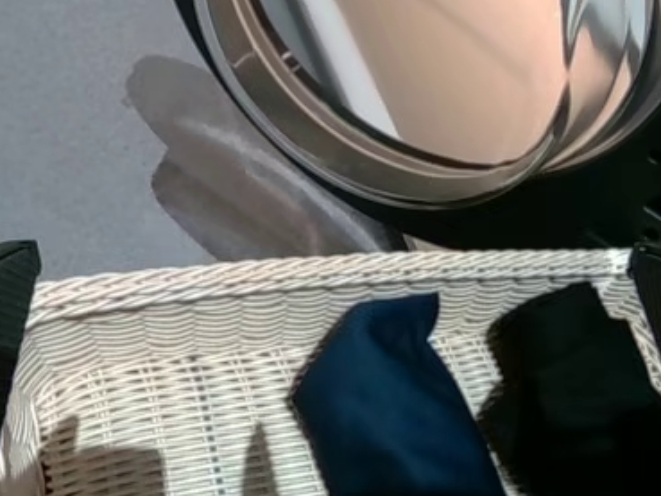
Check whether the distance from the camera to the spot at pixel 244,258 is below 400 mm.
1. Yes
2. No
2.
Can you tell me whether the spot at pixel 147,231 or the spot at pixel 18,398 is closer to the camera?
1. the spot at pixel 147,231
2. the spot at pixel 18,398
2.
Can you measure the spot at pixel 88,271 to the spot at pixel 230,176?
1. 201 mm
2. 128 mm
1.
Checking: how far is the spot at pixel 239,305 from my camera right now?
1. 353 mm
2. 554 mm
1.
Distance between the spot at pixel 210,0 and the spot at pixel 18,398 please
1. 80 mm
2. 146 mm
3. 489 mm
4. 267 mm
4.
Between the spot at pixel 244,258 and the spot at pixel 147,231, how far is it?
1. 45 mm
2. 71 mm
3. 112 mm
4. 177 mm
3.
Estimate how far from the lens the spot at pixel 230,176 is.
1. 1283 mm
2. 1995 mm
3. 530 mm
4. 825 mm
4.
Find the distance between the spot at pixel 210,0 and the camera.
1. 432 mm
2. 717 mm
1.
